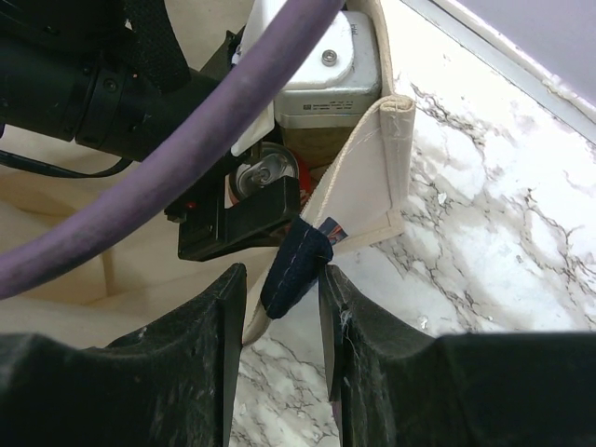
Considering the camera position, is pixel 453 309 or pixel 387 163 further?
pixel 453 309

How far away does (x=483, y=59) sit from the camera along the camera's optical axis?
0.40m

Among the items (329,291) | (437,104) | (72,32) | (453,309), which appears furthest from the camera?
(437,104)

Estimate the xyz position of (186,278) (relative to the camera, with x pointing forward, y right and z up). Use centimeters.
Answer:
(37.8, -11.7, -5.6)

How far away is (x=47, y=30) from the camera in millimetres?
129

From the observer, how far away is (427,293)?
348 millimetres

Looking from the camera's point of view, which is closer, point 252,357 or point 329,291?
point 329,291

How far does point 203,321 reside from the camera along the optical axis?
87 mm

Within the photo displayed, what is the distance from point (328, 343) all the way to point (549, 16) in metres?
0.41

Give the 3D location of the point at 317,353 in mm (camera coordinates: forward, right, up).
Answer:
(350, 16, -122)

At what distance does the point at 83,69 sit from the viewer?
0.491ft

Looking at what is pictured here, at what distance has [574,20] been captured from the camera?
0.34m

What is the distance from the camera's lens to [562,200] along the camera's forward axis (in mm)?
351

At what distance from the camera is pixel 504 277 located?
342 mm

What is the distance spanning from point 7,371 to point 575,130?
1.526ft

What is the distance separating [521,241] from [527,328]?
80mm

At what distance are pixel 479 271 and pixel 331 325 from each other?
29.7 centimetres
